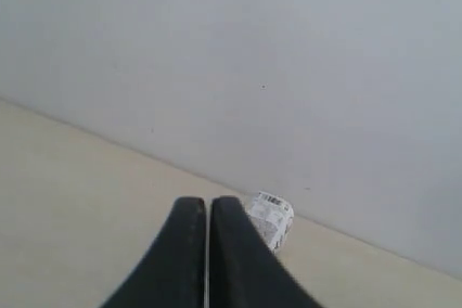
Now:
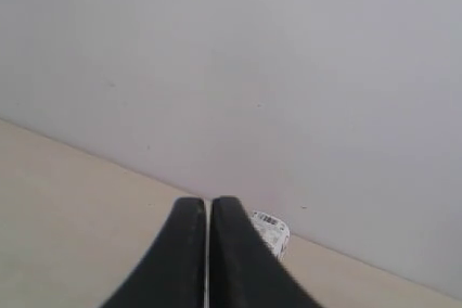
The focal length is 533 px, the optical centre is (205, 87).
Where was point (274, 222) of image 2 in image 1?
[279, 203]
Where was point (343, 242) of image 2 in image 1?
[346, 223]
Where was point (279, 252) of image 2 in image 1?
[283, 233]
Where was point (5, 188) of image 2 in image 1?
[10, 169]
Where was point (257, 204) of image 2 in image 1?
[261, 185]
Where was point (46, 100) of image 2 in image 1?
[49, 82]
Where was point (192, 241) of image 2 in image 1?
on the gripper
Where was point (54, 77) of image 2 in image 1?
[57, 59]
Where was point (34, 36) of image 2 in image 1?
[36, 17]
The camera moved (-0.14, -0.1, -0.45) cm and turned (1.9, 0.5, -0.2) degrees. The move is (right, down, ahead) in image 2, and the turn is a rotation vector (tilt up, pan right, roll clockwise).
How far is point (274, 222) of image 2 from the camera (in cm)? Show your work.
In image 1: (279, 203)
Lens distortion: small
Corrected for the turn = (279, 203) rotated by (-1.9, -0.5, 0.2) degrees = (274, 222)
Disparity in x = 274 − 274 = 0 px, too small to triangulate
Estimated depth ≈ 64.1 cm
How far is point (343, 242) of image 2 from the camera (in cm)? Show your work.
In image 1: (346, 223)
Lens distortion: small
Corrected for the turn = (346, 223) rotated by (-1.9, -0.5, 0.2) degrees = (342, 242)
Disparity in x = 342 − 343 = -1 px, too small to triangulate
Estimated depth ≈ 72.1 cm
